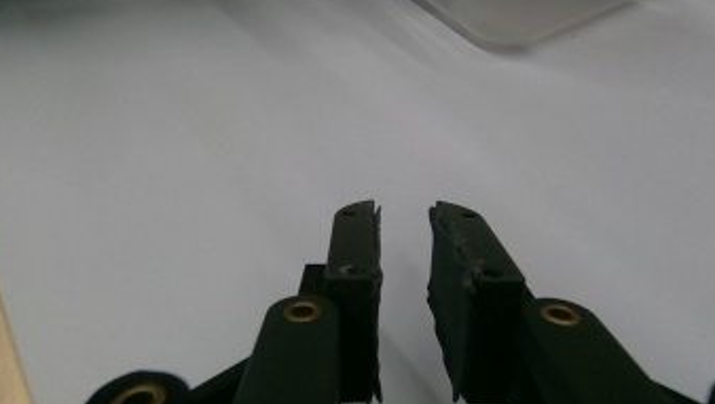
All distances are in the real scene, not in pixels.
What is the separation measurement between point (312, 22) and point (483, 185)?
0.430 feet

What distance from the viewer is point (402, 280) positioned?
5.63 inches

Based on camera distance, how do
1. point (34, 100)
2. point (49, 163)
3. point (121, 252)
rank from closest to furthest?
1. point (121, 252)
2. point (49, 163)
3. point (34, 100)

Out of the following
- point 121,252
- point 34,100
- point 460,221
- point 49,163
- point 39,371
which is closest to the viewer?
point 460,221

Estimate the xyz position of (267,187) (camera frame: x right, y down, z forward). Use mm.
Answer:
(-33, -5, 169)

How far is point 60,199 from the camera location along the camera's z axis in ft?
0.559

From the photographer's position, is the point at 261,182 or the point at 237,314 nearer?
the point at 237,314

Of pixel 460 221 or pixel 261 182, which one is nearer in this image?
pixel 460 221

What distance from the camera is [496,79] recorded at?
0.657ft

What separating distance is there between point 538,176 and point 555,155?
0.044ft

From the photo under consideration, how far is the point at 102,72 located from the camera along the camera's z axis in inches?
8.60

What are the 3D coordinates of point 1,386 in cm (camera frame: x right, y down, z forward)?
(-10.1, 5.2, 12.8)

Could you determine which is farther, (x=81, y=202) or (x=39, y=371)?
(x=81, y=202)

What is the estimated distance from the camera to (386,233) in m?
0.154

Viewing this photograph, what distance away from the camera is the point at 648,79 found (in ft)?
0.644

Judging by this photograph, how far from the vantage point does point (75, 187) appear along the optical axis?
6.83 inches

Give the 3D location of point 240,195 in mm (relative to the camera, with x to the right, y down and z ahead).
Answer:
(-43, -2, 167)

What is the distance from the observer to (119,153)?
0.184 m

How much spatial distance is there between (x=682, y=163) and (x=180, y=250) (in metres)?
0.180

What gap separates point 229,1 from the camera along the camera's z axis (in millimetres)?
253

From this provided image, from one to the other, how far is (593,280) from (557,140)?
60mm

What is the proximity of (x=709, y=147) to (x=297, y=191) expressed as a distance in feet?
0.507

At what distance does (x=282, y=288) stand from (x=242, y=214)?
0.034 meters
